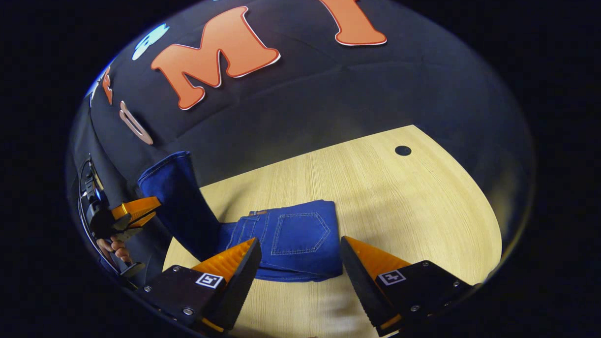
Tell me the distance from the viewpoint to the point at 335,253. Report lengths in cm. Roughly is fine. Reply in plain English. From where the picture was taken, the point at 335,253 is about 25 cm away.
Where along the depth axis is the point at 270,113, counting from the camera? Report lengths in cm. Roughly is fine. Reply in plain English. The z-distance from the camera to the point at 270,113 is 45 cm.
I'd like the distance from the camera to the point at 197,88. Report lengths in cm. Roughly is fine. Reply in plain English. Measured from the camera, the point at 197,88 is 33 cm away.
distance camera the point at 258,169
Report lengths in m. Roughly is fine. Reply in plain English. The estimated depth of the point at 258,169 from the camera is 0.66 m.
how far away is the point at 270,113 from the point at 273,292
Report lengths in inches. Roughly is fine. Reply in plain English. The segment joining the point at 273,292 and the point at 270,113 has a length of 21 in.
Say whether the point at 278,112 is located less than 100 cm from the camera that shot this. Yes.
